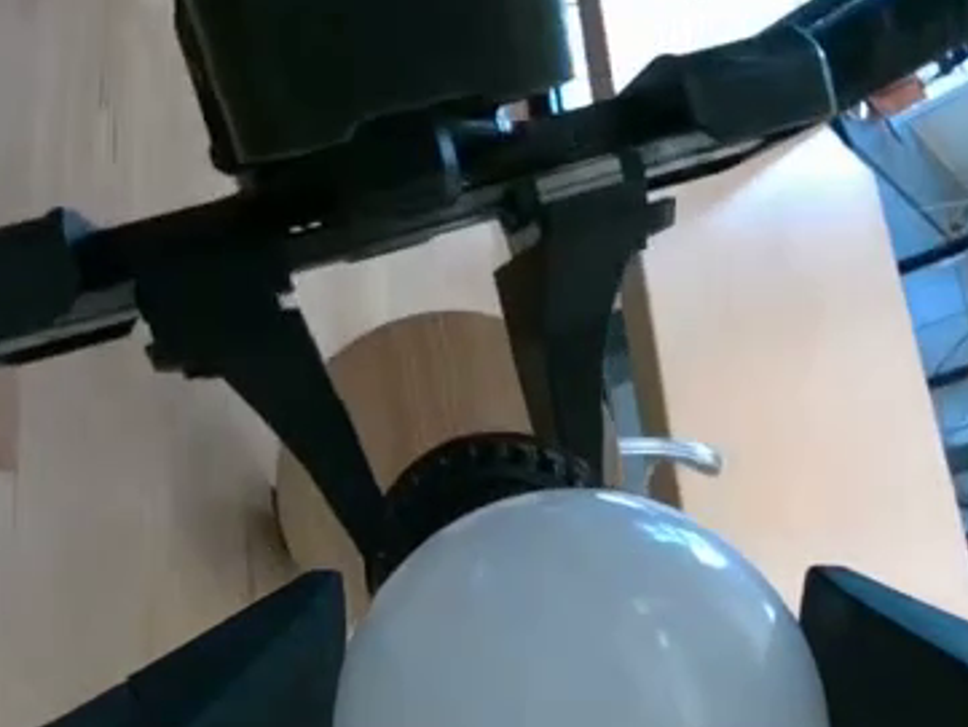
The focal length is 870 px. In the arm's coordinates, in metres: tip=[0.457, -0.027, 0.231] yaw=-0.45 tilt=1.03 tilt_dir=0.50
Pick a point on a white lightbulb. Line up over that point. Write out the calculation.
White lightbulb: pixel (580, 672)
Going straight down, the gripper lands at: (582, 602)
Error right in the image ≈ -0.014 m
Error up in the image ≈ -0.011 m
Image right, in the arm's axes = (cos(yaw), sin(yaw)) = (cos(-0.45), sin(-0.45)) = (0.900, -0.435)
Image up, in the arm's axes = (-sin(yaw), cos(yaw)) = (0.435, 0.900)
Move = error right × image right + error up × image up = -0.014 × (0.900, -0.435) + (-0.011) × (0.435, 0.900) = (-0.017, -0.004) m
Goal = tip + move = (0.457, -0.027) + (-0.017, -0.004) = (0.440, -0.031) m
Length of the move = √((-0.017)² + (-0.004)²) = 0.017 m
Lined up before moving (within 0.02 m)? 0.017 < 0.02, so yes
